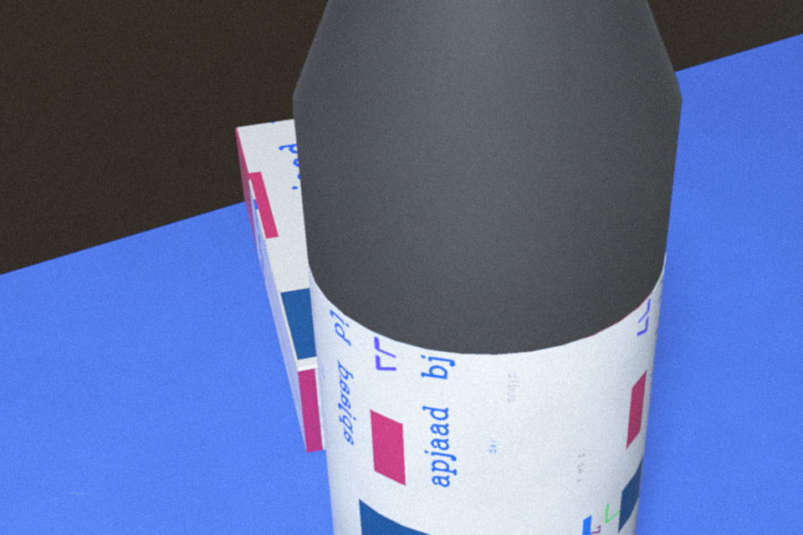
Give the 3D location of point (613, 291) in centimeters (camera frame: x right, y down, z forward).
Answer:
(4.0, 0.5, 23.4)

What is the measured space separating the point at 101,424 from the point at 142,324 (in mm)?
57

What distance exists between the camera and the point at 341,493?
283mm

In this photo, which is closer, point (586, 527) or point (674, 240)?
point (586, 527)

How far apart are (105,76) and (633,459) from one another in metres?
2.02

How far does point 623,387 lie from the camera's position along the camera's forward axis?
25.3cm

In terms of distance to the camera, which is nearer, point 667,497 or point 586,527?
point 586,527

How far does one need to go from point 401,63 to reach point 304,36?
2.11m

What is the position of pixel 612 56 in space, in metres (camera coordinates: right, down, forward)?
(0.037, -0.037, 0.215)

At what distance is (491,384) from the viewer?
0.24 meters

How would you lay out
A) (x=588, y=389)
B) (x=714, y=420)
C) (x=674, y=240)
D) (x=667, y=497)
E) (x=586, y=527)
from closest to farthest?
1. (x=588, y=389)
2. (x=586, y=527)
3. (x=667, y=497)
4. (x=714, y=420)
5. (x=674, y=240)

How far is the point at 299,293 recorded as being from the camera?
43.7cm

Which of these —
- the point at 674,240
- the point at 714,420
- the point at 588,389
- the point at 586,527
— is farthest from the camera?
the point at 674,240

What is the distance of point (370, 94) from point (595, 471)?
0.321 feet

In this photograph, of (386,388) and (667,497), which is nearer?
(386,388)

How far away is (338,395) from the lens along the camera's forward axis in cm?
26.3

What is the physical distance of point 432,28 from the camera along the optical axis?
8.20 inches

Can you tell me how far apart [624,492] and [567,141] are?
0.323ft

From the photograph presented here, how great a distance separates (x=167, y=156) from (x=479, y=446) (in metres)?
1.75

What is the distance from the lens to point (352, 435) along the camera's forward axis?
0.26m

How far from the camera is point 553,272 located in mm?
224

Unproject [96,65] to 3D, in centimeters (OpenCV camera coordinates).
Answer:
(-54.6, -36.2, 221.3)

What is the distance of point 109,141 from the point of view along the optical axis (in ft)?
6.52
